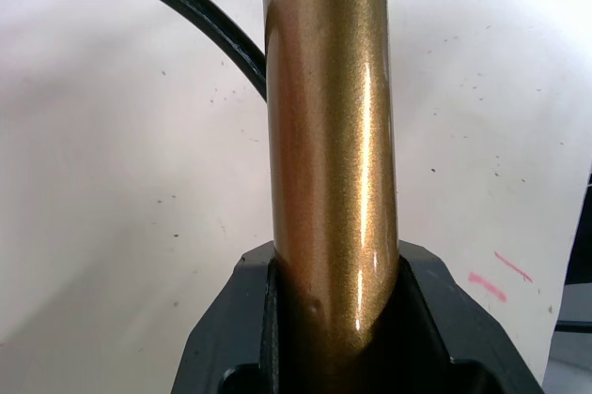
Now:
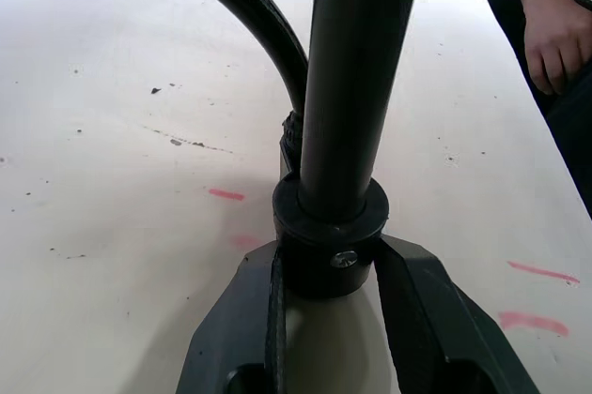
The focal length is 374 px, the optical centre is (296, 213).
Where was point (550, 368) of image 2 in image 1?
hidden
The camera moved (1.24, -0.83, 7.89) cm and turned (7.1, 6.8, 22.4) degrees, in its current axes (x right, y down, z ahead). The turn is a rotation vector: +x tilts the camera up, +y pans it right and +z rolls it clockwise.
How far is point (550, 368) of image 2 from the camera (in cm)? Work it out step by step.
Same point in image 1: hidden, so can't triangulate
Depth by eye: about 9.7 cm
